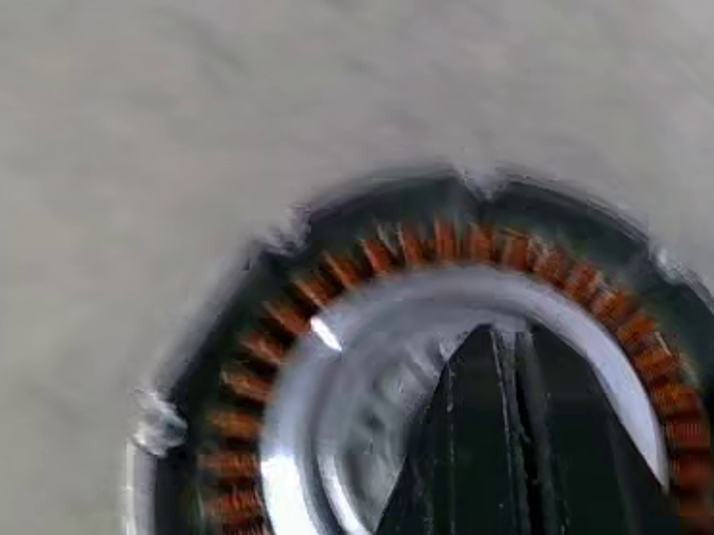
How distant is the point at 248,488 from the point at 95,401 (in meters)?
0.046

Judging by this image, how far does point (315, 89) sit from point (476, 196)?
0.063 m

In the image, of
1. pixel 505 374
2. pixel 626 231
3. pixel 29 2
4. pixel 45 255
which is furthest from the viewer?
pixel 29 2

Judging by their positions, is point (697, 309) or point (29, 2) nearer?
point (697, 309)

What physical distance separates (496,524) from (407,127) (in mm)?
110

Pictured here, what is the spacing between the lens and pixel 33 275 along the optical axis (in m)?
0.144

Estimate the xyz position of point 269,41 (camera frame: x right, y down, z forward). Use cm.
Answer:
(-1.9, -5.1, 17.2)

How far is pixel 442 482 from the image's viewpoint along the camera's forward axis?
0.226ft

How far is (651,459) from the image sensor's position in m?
0.097

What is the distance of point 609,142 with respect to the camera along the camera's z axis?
0.159 m

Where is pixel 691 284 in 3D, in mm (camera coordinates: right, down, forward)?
(49, 3, 106)

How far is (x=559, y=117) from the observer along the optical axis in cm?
16.2

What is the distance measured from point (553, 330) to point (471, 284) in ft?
0.043

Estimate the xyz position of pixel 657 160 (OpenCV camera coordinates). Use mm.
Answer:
(64, -23, 156)

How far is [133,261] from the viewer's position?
0.145 metres

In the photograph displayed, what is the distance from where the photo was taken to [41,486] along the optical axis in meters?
0.125

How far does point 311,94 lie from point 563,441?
0.369ft

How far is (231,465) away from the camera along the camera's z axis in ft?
0.323

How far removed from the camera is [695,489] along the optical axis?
0.095 metres

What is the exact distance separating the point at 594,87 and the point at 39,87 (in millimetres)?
121

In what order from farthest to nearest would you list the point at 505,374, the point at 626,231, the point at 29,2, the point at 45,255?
1. the point at 29,2
2. the point at 45,255
3. the point at 626,231
4. the point at 505,374

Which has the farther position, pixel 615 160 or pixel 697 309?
pixel 615 160
